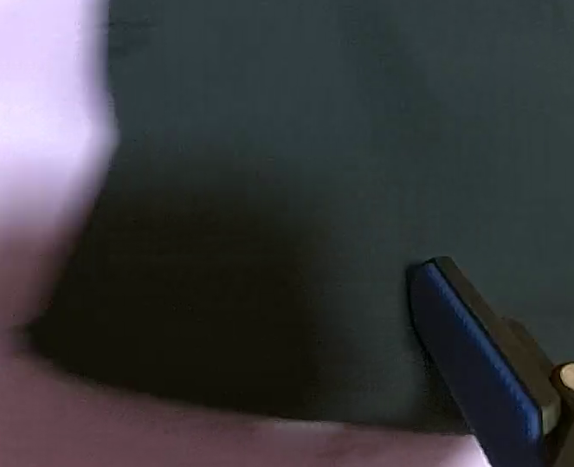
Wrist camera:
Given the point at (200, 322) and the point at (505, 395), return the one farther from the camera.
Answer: point at (200, 322)
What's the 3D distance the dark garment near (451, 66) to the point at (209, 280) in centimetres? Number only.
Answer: 9.4
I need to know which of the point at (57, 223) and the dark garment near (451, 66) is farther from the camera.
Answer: dark garment near (451, 66)
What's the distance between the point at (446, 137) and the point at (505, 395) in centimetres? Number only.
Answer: 8.1
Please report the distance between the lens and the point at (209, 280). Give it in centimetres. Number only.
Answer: 12.0
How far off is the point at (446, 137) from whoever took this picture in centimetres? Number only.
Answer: 14.3
